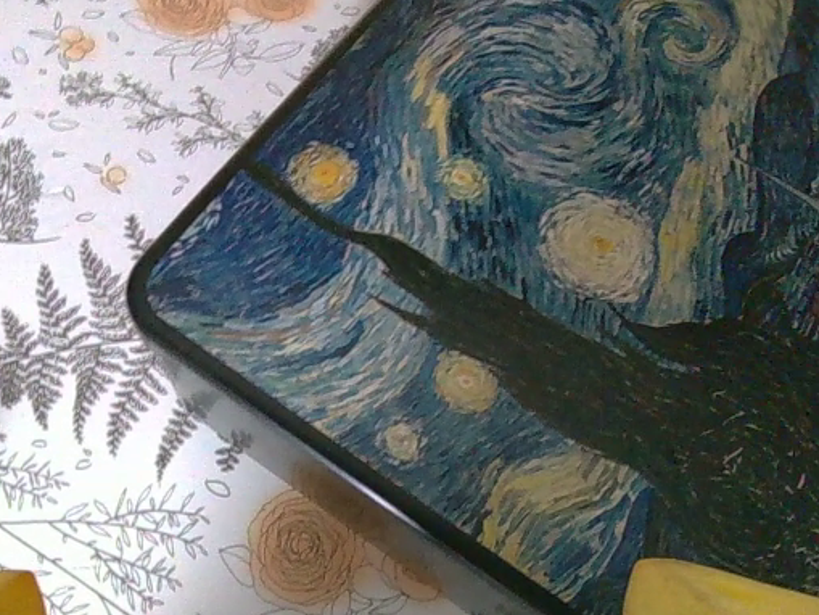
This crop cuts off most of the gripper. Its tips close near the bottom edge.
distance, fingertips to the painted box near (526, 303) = 9 centimeters.
